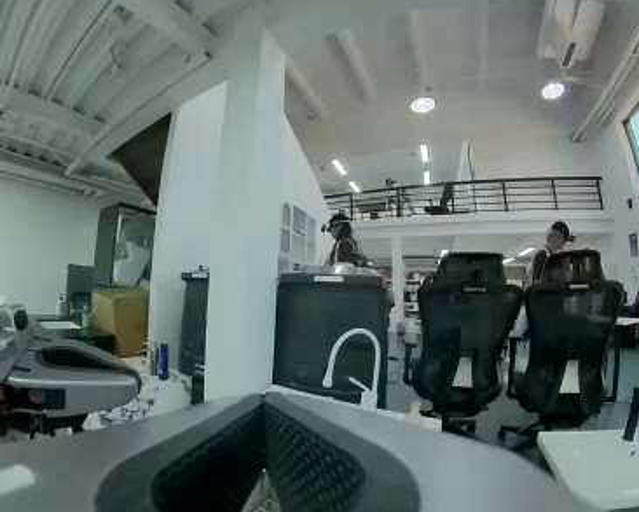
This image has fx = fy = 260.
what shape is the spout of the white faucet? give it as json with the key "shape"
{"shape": "curved"}
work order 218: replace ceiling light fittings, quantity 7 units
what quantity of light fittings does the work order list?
7 units
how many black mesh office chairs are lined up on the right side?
two chairs
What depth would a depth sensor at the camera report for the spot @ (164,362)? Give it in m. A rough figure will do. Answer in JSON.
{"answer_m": 1.0}
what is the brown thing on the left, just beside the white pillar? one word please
box
